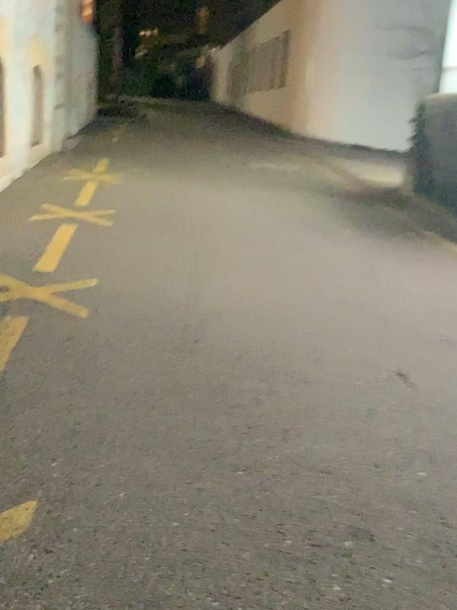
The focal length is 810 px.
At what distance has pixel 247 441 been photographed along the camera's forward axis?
3.39 meters

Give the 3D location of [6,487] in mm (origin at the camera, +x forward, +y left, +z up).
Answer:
(2789, 780, -644)

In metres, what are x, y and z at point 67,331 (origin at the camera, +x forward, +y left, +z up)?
(4.49, 0.90, -0.15)

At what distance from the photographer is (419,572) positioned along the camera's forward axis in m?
2.57

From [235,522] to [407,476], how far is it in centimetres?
84

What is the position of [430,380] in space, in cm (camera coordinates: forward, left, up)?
(438, -108, -41)

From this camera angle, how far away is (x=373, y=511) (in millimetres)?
2931

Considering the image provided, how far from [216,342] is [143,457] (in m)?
1.50

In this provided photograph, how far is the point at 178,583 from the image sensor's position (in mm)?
2364

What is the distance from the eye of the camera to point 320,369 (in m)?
4.34

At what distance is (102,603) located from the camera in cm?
224

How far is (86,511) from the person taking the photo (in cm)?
271

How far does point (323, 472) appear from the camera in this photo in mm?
3191

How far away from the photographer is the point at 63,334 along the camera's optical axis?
4425mm
